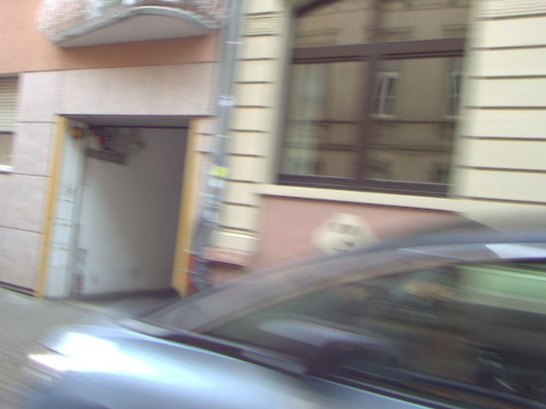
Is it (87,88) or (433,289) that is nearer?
(433,289)

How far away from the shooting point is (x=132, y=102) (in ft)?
22.5

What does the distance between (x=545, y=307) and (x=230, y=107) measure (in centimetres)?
510

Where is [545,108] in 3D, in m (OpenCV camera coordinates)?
(2.28, -0.77, 4.96)

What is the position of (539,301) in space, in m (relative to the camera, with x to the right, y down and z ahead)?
(0.64, 0.23, 1.41)

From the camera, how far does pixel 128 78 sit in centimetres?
695

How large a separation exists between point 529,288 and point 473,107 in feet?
13.5

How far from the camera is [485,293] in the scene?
1.56 m

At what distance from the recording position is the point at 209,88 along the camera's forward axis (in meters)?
6.37

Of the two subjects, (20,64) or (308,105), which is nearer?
(308,105)

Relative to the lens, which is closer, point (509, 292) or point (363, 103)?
point (509, 292)

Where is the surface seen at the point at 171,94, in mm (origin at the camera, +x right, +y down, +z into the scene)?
(-1225, -1254, 6577)

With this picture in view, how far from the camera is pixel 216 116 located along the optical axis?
629 cm

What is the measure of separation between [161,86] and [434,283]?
18.5 feet

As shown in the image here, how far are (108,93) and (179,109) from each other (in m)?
1.18

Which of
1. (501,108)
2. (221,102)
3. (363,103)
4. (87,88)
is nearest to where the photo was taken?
(501,108)

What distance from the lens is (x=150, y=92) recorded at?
22.2ft

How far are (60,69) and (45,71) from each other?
29 centimetres

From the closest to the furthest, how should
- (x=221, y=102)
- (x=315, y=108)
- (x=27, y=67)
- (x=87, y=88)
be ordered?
(x=221, y=102) → (x=315, y=108) → (x=87, y=88) → (x=27, y=67)

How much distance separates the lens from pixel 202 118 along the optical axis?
6.40 metres

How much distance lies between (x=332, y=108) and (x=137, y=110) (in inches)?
117

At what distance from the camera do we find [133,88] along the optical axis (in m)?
6.88

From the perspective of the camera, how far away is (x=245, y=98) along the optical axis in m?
6.23
